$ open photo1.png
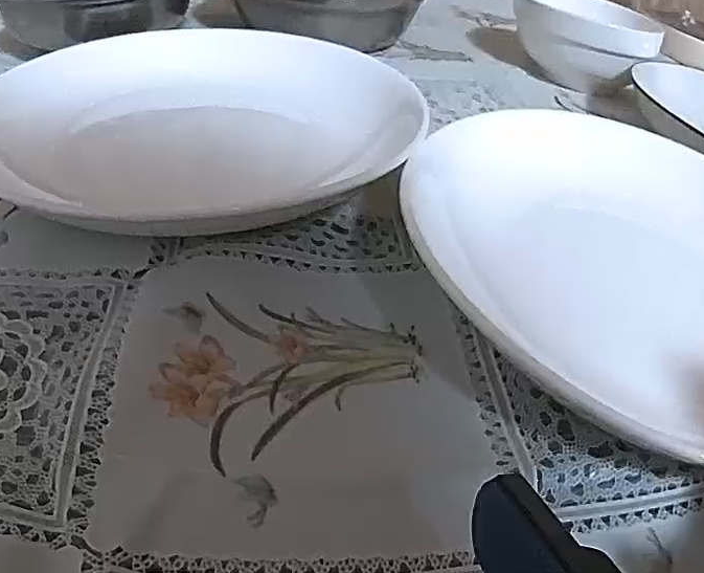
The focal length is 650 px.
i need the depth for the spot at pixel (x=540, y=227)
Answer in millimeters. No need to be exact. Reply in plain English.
Maybe 251 mm.
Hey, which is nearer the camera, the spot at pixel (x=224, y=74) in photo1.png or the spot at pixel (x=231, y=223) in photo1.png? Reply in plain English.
The spot at pixel (x=231, y=223) in photo1.png, by the look of it.
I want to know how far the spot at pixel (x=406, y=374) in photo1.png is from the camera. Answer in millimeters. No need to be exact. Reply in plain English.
Roughly 187 mm from the viewpoint.
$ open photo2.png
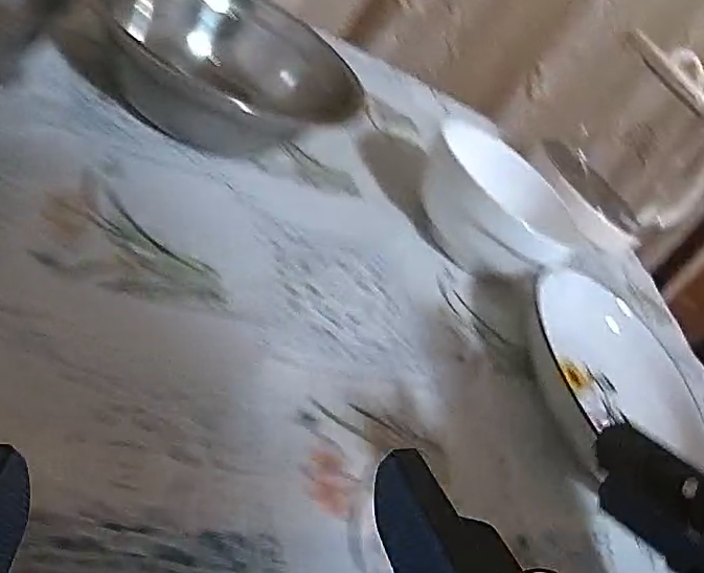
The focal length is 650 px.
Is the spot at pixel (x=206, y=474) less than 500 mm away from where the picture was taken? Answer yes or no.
Yes
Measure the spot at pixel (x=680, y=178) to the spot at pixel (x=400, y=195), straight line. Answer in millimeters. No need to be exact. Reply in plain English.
The distance is about 376 mm.
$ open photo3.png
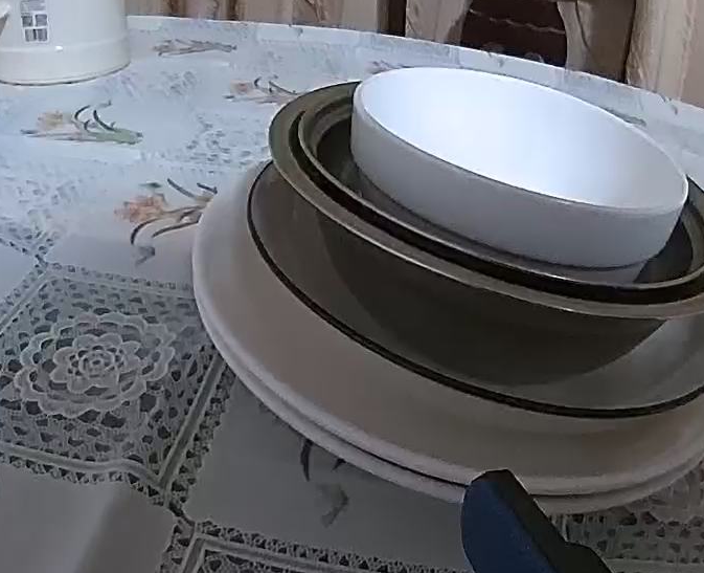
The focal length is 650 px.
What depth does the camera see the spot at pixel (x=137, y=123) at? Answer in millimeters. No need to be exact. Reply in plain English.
Roughly 390 mm.
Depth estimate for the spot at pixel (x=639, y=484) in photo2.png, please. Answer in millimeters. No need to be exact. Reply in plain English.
Around 193 mm.
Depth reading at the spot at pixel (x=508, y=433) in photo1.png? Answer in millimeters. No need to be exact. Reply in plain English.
Somewhere near 174 mm.
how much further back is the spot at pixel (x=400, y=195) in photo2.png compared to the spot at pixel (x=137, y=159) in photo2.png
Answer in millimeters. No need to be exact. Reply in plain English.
The spot at pixel (x=400, y=195) in photo2.png sits 130 mm further back.
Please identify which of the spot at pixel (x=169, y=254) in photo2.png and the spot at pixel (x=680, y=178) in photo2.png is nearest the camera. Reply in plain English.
The closer one is the spot at pixel (x=169, y=254) in photo2.png.
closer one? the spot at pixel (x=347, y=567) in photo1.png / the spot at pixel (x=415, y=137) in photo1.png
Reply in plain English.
The spot at pixel (x=347, y=567) in photo1.png, it seems.
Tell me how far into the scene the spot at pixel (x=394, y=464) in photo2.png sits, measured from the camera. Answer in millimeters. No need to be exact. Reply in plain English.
The spot at pixel (x=394, y=464) in photo2.png sits about 109 mm away.
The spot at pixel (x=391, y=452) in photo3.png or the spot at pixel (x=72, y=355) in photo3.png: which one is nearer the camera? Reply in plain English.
The spot at pixel (x=391, y=452) in photo3.png, by the look of it.
